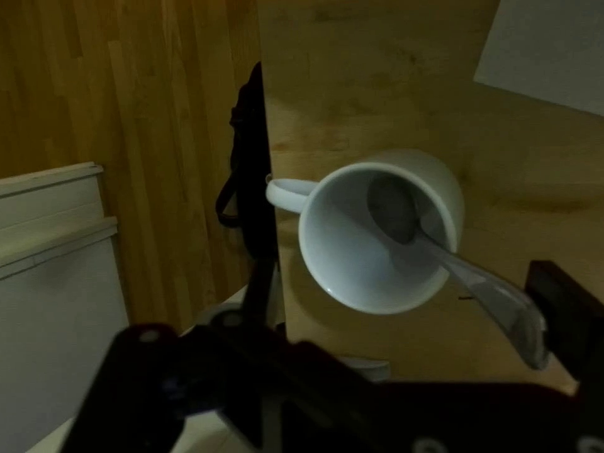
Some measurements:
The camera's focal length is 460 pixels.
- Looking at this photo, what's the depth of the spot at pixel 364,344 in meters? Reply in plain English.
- Around 0.37 meters.
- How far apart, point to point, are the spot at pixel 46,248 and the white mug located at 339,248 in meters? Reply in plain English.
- The distance is about 1.40 meters.
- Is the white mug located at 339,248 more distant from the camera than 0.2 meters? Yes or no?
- yes
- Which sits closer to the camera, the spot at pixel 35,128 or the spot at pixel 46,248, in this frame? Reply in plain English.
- The spot at pixel 46,248 is nearer.
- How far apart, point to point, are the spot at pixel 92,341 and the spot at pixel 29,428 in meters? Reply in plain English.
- Estimated: 0.31 meters.
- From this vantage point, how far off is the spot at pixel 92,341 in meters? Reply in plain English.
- The spot at pixel 92,341 sits about 1.63 meters away.
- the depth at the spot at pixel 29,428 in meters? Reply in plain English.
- Approximately 1.44 meters.
